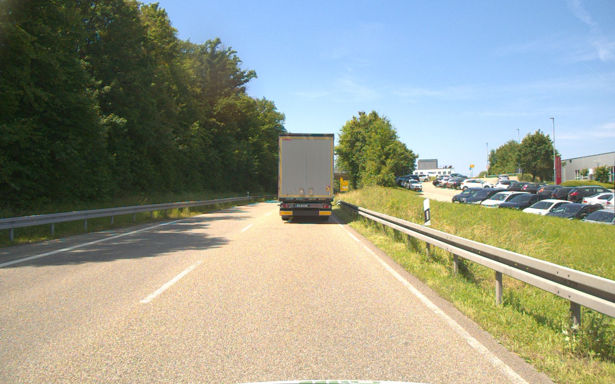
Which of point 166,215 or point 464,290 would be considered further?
point 166,215

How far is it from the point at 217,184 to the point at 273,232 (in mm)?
44501

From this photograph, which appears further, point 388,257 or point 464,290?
point 388,257

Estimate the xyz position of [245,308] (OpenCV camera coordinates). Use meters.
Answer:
(-0.87, 1.48, 6.73)

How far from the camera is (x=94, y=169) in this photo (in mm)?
28956

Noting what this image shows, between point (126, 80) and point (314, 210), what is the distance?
17.3 meters

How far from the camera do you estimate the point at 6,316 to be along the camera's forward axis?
6155 millimetres

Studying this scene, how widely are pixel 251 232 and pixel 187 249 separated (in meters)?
5.22

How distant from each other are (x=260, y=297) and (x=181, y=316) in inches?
53.4

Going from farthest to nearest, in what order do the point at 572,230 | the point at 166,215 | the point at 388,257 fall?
the point at 166,215 > the point at 572,230 > the point at 388,257

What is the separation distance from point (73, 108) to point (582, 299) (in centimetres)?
2378

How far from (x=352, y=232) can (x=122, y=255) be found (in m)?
9.13

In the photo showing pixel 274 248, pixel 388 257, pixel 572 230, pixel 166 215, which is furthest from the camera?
pixel 166 215

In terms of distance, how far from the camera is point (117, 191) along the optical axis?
106ft

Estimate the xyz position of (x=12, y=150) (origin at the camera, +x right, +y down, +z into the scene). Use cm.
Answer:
(-1250, -153, 2150)

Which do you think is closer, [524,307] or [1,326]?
[1,326]

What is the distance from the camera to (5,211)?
2130 cm

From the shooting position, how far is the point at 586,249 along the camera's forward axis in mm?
13063

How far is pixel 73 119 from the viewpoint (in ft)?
78.8

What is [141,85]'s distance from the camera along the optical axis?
113 feet

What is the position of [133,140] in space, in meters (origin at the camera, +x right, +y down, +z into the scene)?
(-12.47, -3.23, 35.93)

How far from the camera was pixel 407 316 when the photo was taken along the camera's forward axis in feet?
21.0

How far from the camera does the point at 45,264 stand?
10.7 meters
